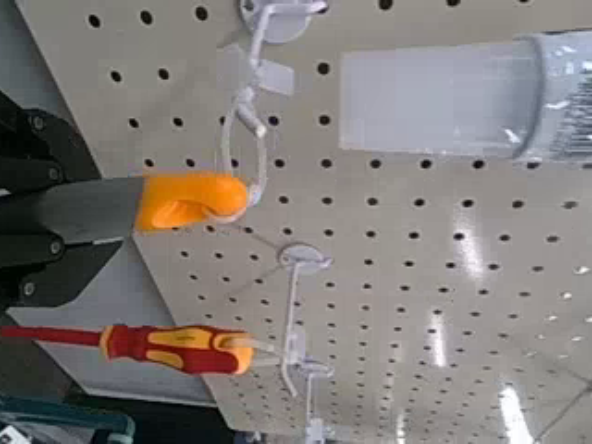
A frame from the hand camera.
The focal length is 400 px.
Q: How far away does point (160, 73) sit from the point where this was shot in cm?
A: About 21.7 centimetres
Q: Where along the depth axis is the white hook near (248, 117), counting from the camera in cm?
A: About 11.8 centimetres
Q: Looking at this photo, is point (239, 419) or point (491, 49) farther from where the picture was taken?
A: Point (239, 419)
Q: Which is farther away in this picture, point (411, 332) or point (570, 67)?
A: Point (411, 332)
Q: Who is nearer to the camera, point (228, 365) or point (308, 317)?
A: Point (228, 365)
